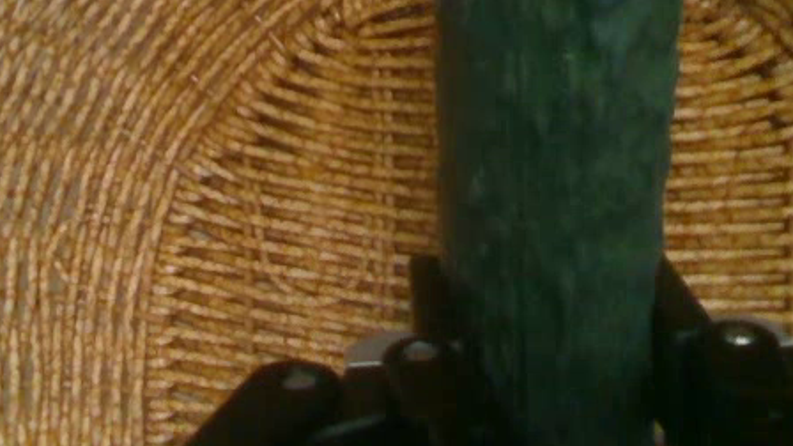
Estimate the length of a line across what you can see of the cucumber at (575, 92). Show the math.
Real size: about 3.2 cm
Endpoints: (437, 87), (673, 97)
Size in the image = sqrt((673 - 437)^2 + (97 - 87)^2) = 236 px
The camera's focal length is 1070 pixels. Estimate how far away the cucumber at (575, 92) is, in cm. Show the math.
Depth = focal length * real size / size in the image = 1070 * 3.2 / 236 = 14.5 cm
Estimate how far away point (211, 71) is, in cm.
25.4
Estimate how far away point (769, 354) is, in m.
0.133
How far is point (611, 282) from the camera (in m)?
0.149
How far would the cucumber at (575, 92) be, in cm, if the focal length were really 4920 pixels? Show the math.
Depth = focal length * real size / size in the image = 4920 * 3.2 / 236 = 66.7 cm
